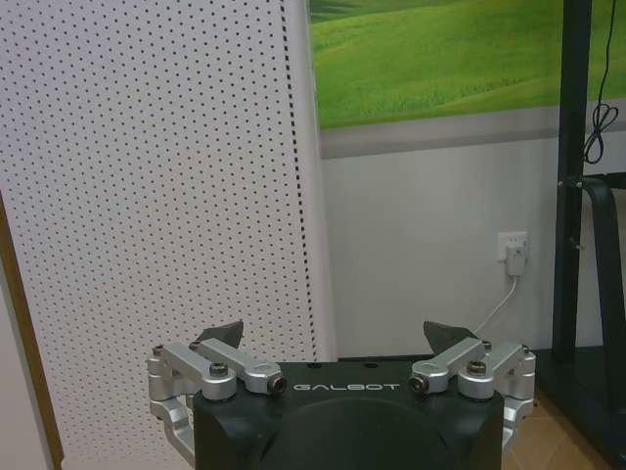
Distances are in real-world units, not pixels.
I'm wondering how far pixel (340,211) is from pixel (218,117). They're about 59.3 centimetres apart.
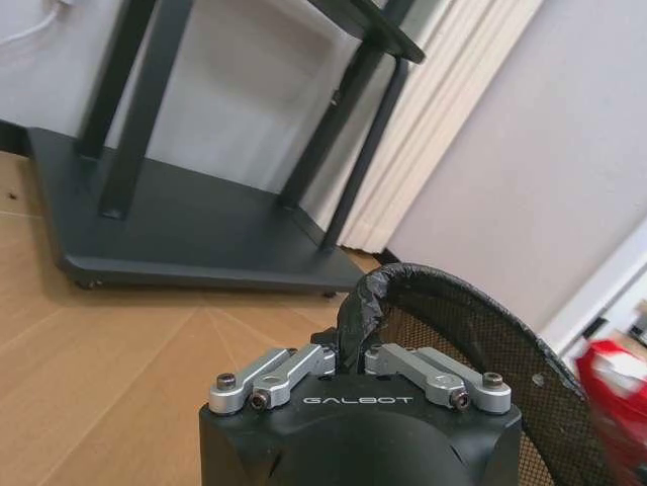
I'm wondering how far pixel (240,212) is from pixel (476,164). They're about 78.9 centimetres apart.
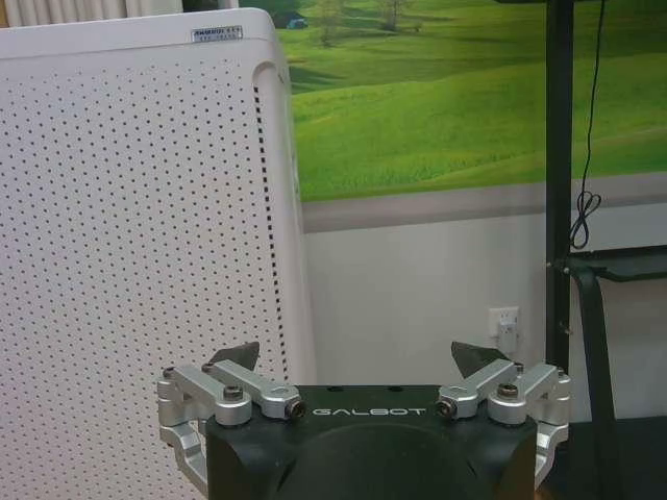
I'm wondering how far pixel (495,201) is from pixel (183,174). They're about 82.7 centimetres apart.
